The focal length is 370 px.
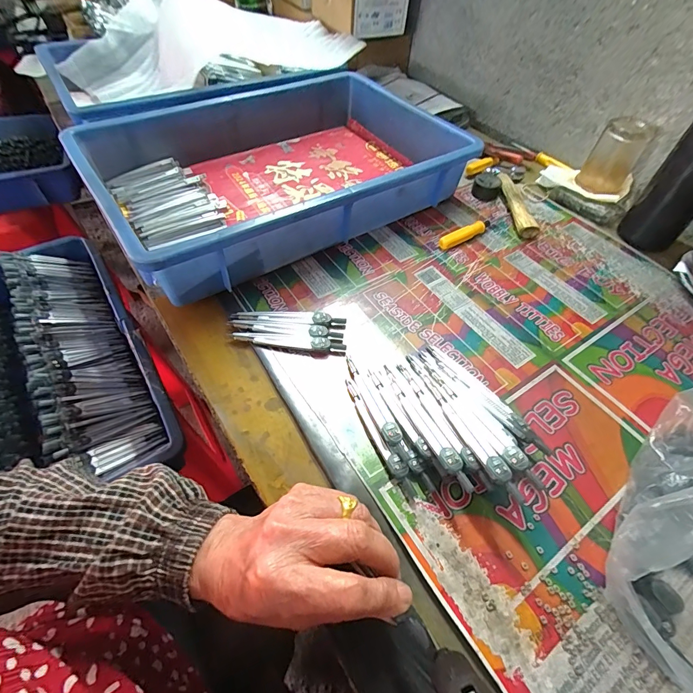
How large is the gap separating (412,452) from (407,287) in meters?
0.195

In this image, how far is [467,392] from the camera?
31.9 cm

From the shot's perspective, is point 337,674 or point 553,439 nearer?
point 553,439

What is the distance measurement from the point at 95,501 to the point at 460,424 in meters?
0.267

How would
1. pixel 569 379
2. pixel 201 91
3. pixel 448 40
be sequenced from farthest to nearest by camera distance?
pixel 448 40 → pixel 201 91 → pixel 569 379

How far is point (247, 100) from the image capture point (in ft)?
1.724

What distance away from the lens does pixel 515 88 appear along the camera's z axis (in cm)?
59.5

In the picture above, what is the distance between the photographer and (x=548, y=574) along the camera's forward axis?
256 millimetres

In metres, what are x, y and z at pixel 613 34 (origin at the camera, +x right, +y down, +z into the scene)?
(0.336, -0.392, 0.470)

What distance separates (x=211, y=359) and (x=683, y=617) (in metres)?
0.399

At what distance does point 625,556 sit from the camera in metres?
0.250

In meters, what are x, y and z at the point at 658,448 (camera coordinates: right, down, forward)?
(0.251, 0.082, 0.300)

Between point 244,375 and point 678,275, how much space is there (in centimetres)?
50.8

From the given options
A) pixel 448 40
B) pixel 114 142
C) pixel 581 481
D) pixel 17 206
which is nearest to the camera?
pixel 581 481

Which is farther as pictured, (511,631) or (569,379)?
(569,379)

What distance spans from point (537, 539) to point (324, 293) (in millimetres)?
292

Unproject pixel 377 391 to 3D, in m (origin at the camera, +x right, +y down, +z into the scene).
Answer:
(0.028, 0.039, 0.331)

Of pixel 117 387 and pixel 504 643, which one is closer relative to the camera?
pixel 504 643

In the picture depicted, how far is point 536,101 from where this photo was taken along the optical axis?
57.8 cm

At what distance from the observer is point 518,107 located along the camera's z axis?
60.3 centimetres

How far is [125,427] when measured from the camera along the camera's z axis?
0.439m

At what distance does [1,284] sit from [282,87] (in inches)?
19.74

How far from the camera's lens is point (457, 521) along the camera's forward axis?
0.900ft
